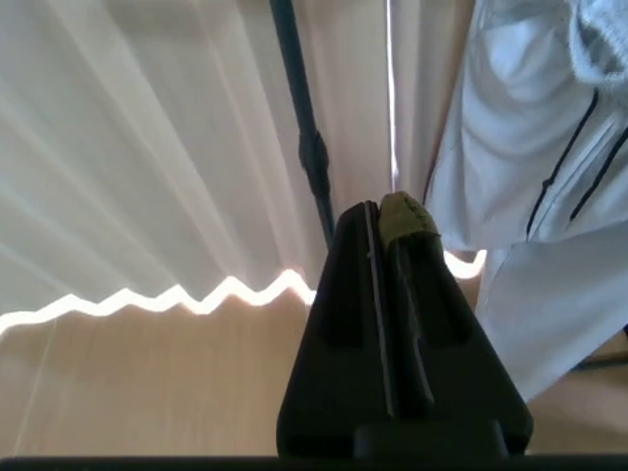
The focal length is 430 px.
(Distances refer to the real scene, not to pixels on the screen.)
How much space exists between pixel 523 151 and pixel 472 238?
0.757 feet

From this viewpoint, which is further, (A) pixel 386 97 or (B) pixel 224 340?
(B) pixel 224 340

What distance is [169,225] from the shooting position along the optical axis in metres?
0.921

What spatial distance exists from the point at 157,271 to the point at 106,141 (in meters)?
0.436

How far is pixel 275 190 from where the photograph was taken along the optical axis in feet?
2.732

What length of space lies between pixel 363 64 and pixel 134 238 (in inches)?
24.80

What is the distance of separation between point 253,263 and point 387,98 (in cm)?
56.6

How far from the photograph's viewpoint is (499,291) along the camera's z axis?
662 mm

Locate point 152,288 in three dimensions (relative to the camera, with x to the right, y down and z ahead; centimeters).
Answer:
(-43.0, 14.1, 116.6)

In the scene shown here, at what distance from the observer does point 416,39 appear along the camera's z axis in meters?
0.571

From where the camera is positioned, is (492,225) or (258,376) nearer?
(492,225)

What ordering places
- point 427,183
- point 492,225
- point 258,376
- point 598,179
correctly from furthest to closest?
1. point 258,376
2. point 427,183
3. point 492,225
4. point 598,179

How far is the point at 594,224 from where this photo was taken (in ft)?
1.240

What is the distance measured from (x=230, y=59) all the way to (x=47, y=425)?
1125 millimetres

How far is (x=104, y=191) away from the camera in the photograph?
0.819m

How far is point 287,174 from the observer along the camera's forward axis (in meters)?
0.799

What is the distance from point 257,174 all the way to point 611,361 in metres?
0.975

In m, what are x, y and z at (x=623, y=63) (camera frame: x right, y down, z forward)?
(0.228, -0.127, 0.292)

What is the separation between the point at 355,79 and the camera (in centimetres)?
63.0

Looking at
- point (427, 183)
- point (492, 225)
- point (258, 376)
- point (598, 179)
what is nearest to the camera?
point (598, 179)

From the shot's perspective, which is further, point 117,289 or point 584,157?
point 117,289

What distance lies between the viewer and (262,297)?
4.125 ft

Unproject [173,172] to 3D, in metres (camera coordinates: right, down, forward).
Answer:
(-0.251, -0.115, 0.781)
